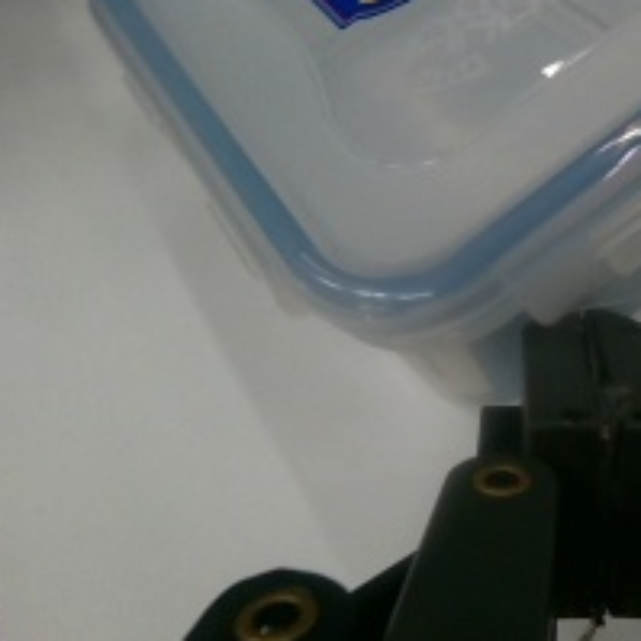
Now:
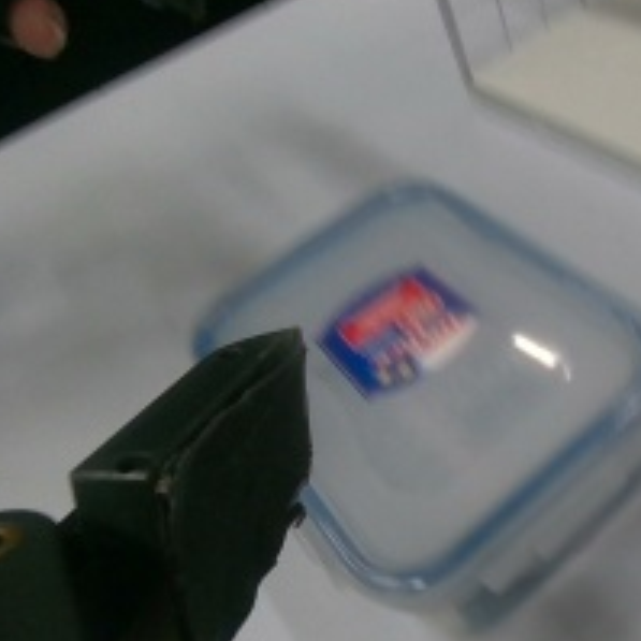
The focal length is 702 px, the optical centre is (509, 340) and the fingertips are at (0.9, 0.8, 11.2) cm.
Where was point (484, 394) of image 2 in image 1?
[536, 11]
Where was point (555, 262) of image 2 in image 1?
out of view
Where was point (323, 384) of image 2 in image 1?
[263, 1]
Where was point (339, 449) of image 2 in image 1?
[287, 97]
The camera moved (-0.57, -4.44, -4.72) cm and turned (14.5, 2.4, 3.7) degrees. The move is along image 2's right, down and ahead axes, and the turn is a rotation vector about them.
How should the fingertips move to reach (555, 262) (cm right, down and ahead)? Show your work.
In image 1: out of view, so can't triangulate
Depth by eye ≈ 19.0 cm
Right of the camera = (x − centre x) × depth / focal length = (555 − 509) × 19.0 / 702 = 1.2 cm
Down from the camera = (y − centre y) × depth / focal length = (262 − 340) × 19.0 / 702 = -2.1 cm
From the fingertips = (right, down, depth) − fingertips = (1.2, -2.1, 19.0) − (0.9, 0.8, 11.2) = (0.3, -2.9, 7.8) cm
Between the fingers? no
